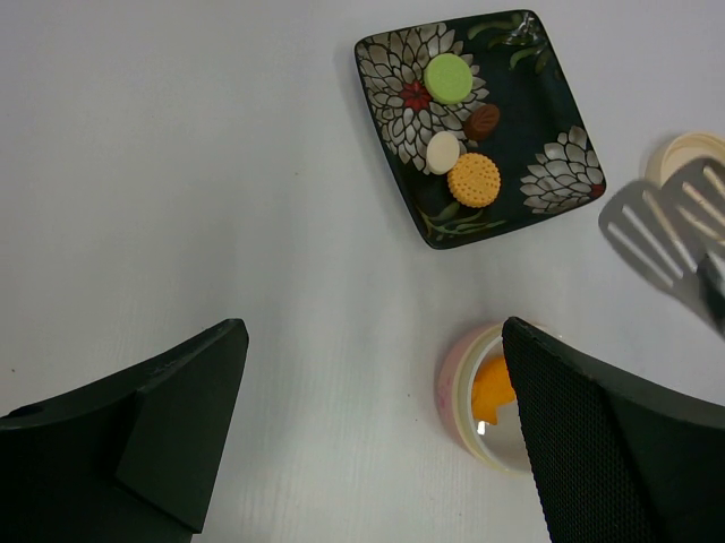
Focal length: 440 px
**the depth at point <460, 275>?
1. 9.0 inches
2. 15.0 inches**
2

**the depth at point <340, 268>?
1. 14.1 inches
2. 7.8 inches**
1

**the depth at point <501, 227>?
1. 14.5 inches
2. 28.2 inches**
1

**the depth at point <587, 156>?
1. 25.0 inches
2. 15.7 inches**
2

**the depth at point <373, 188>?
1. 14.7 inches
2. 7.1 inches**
1

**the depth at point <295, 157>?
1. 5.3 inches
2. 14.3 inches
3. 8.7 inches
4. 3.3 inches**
2

